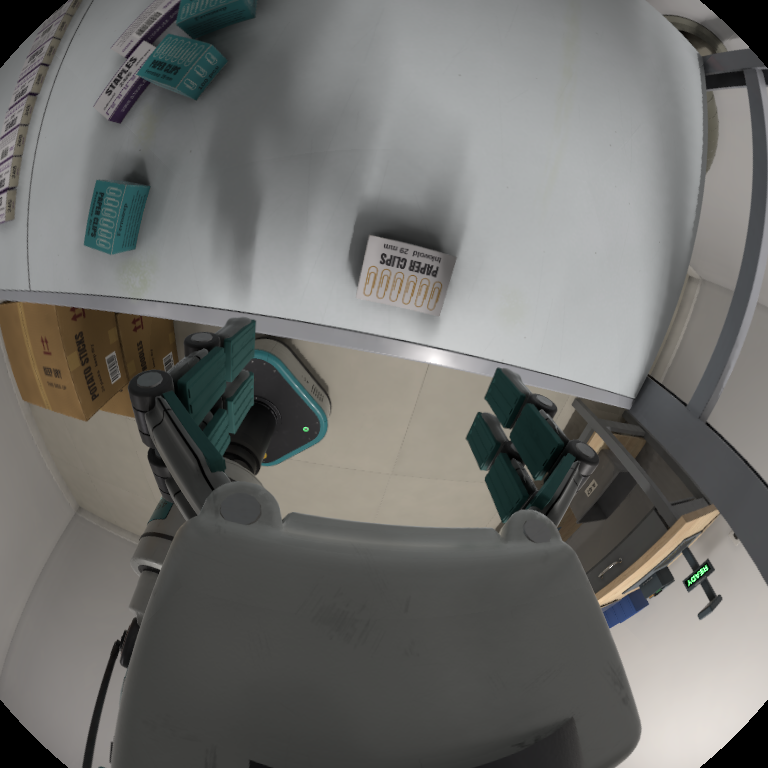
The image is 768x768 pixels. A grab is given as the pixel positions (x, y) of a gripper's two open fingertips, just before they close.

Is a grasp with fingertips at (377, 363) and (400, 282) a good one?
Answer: No

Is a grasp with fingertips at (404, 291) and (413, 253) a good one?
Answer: No

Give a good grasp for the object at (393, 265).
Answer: [[391, 314], [414, 227]]

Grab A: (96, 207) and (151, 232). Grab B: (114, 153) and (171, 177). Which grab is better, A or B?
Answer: A

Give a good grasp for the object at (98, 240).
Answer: [[116, 169], [132, 263]]

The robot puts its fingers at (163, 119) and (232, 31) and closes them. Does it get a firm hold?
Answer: Yes

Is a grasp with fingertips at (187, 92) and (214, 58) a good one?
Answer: No

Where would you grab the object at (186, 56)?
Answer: [[162, 102], [212, 39]]

